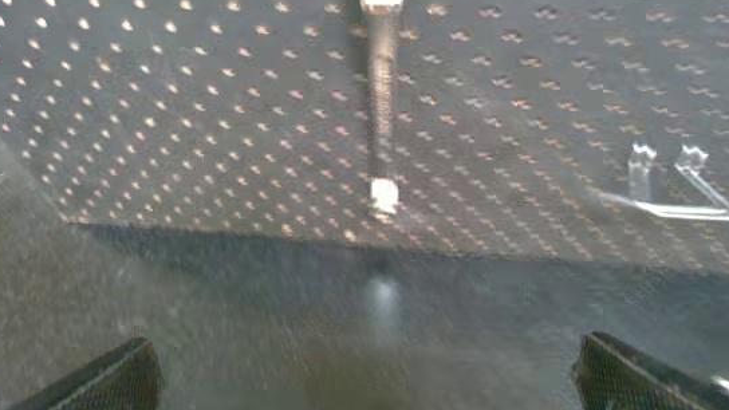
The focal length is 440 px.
Check whether the distance from the camera to the point at x=69, y=168 exceeds 23 centimeters. Answer: yes
The point at x=378, y=315 or the point at x=15, y=216: which one is farther away from the camera? Answer: Given the point at x=378, y=315 and the point at x=15, y=216, the farther one from the lens is the point at x=15, y=216.
Checking: how far is the point at x=221, y=47 from my camera right now? Answer: From the lens, the point at x=221, y=47 is about 23.9 centimeters away.
Tell me how far into the scene the point at x=426, y=236 sits, measured from the camera. Answer: The image puts the point at x=426, y=236 at a depth of 34.0 centimeters.
Please estimate how far the point at x=15, y=216 lies from the point at x=69, y=168. Answer: The segment joining the point at x=15, y=216 and the point at x=69, y=168 has a length of 11.6 centimeters.
